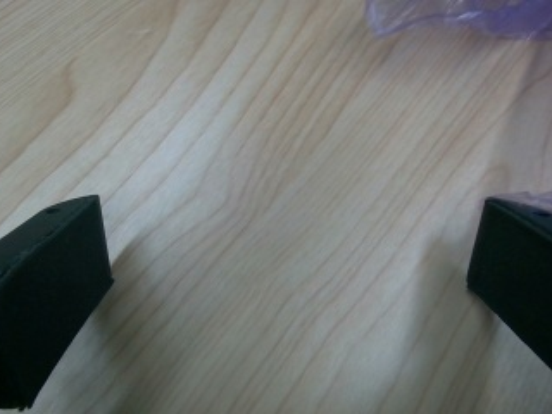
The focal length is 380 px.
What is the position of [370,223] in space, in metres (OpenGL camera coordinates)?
(0.026, -0.005, -0.105)

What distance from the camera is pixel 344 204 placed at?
107 millimetres

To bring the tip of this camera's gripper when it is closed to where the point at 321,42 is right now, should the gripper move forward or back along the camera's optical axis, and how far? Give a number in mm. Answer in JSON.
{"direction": "forward", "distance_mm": 20}

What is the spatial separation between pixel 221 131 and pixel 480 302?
0.282ft

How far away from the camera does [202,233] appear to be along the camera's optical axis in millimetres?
102

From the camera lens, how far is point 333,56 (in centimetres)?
12.9

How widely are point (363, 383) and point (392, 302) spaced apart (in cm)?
2.1

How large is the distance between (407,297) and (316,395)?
34mm

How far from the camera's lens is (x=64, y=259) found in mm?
69

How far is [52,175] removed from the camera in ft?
0.351

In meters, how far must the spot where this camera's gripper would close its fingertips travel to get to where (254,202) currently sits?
0.012

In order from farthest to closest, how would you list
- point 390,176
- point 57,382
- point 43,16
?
point 43,16
point 390,176
point 57,382

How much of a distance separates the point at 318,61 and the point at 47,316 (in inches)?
4.29

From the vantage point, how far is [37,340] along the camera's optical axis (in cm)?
6.1

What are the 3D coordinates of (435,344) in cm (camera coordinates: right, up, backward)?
(3.9, -3.4, -9.4)

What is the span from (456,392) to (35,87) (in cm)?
15.1

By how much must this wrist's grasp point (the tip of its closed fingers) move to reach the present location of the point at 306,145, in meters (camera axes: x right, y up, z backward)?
(0.005, 0.021, -0.003)

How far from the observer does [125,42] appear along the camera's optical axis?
12.9 cm

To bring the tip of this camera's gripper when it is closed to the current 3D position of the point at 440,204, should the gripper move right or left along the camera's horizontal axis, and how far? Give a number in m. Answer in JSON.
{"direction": "right", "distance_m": 0.043}

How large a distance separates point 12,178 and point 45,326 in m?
0.064

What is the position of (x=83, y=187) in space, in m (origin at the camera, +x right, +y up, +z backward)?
(-0.056, 0.006, -0.106)

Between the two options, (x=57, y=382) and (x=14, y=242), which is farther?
(x=57, y=382)

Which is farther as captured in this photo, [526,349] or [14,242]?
[526,349]

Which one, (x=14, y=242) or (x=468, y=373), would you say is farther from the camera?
(x=468, y=373)

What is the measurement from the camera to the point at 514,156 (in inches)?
4.58

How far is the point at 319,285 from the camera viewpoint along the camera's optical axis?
0.098m

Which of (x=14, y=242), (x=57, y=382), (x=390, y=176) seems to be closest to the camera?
(x=14, y=242)
